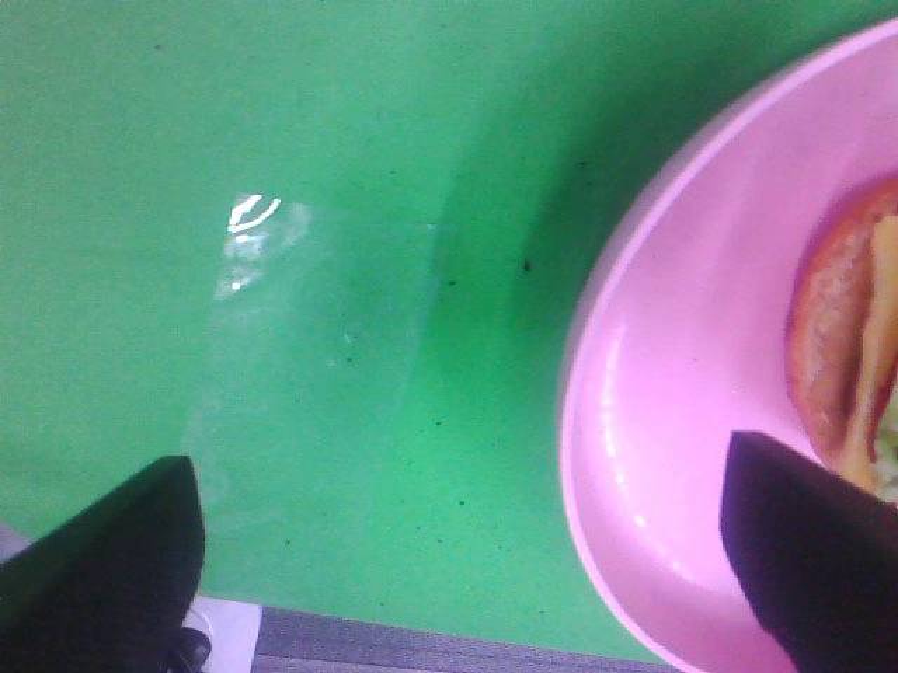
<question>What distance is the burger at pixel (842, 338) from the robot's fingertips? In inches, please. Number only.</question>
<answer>5.4</answer>
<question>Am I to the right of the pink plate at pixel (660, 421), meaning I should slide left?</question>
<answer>No.</answer>
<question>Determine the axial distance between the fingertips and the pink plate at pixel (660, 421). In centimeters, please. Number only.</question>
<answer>8.5</answer>
